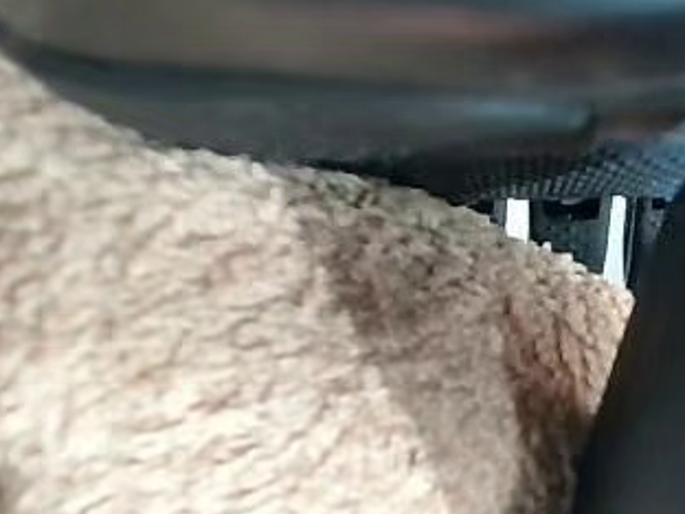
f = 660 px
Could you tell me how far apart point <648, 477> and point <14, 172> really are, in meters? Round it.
approx. 0.07 meters
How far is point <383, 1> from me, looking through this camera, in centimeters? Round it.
approx. 6 centimeters
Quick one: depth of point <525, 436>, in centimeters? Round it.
approx. 8 centimeters
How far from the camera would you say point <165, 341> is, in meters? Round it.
approx. 0.08 meters
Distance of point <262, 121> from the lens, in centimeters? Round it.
approx. 7 centimeters
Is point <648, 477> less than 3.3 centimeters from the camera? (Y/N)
N
